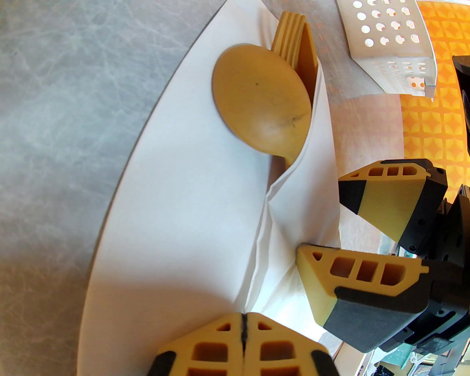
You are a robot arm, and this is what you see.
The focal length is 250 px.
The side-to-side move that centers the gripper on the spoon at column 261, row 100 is 1.4 centimetres to the right.
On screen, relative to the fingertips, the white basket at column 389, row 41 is higher.
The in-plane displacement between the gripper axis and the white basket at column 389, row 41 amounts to 14.0 centimetres to the right and 13.4 centimetres up.
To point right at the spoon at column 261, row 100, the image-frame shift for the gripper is up.
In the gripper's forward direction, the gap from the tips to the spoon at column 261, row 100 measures 1.9 centimetres.
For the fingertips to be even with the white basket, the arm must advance 12.0 centimetres.
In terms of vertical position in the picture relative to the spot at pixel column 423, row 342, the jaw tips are further up.
